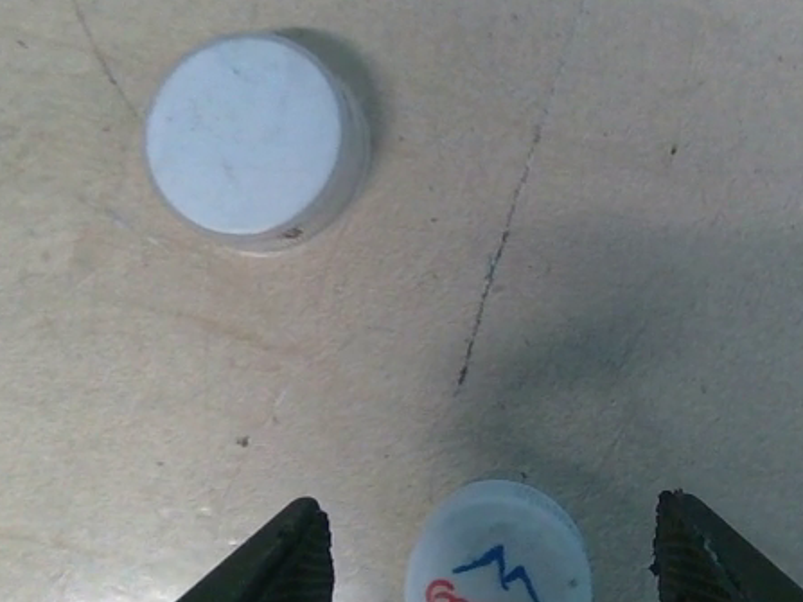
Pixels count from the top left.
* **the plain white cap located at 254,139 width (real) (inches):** 1.4
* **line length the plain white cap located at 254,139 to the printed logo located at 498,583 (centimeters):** 8.7
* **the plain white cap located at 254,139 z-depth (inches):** 5.0
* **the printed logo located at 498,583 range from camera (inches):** 4.5
